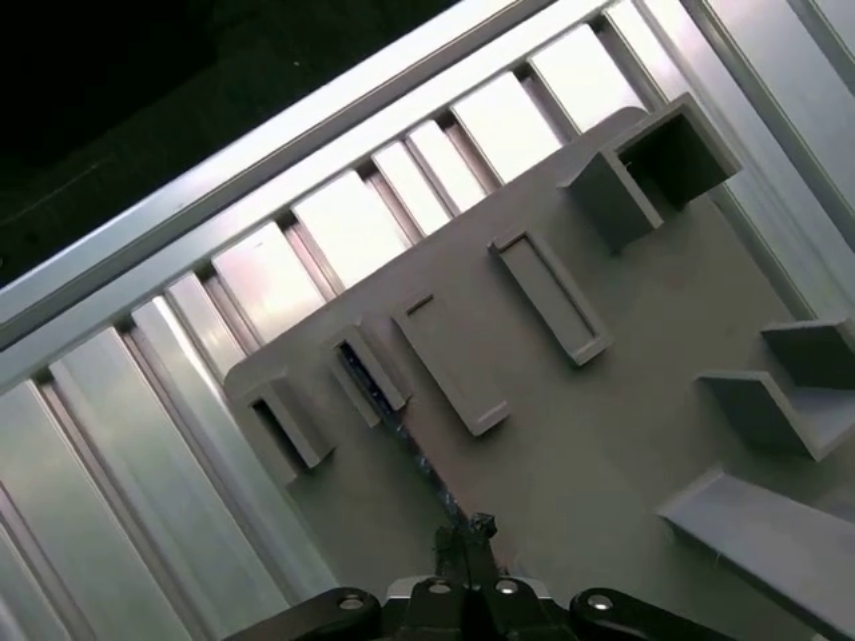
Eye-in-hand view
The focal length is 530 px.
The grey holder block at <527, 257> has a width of 1.8 cm.
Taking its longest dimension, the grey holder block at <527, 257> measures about 5.6 cm.
